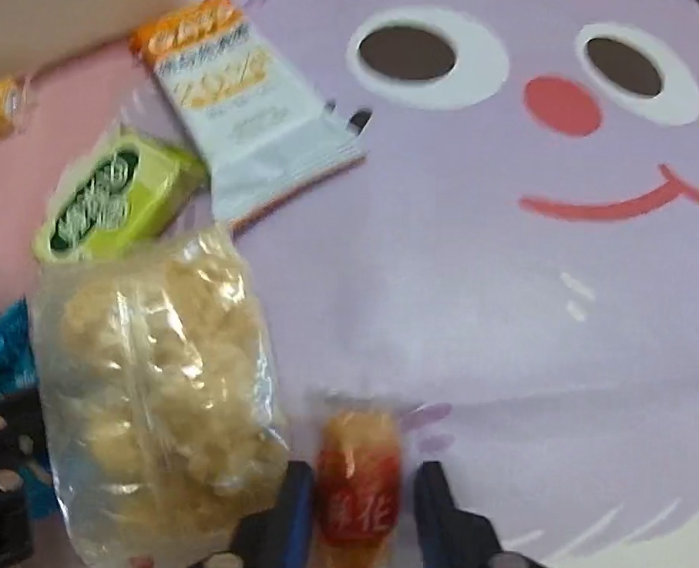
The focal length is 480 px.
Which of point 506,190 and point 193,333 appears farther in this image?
point 506,190

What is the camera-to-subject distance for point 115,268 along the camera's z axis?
0.115 metres

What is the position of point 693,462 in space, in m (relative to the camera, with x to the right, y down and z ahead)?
(0.113, 0.054, 0.115)

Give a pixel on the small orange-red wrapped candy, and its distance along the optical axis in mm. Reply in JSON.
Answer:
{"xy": [359, 501], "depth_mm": 105}

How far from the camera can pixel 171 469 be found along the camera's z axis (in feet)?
0.341

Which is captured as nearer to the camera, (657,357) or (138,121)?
(657,357)

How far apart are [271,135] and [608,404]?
136mm

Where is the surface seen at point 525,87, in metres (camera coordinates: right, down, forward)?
(0.069, -0.081, 0.169)

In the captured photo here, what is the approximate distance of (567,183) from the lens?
0.501 ft

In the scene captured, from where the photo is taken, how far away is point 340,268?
147mm

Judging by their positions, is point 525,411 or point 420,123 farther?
point 420,123

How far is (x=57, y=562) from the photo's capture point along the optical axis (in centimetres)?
12.0

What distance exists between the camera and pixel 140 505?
0.102 metres

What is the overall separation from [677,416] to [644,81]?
0.484ft

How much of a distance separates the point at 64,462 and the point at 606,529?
0.158m

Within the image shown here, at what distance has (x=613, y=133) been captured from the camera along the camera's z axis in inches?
6.28

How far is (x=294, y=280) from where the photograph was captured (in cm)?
14.7
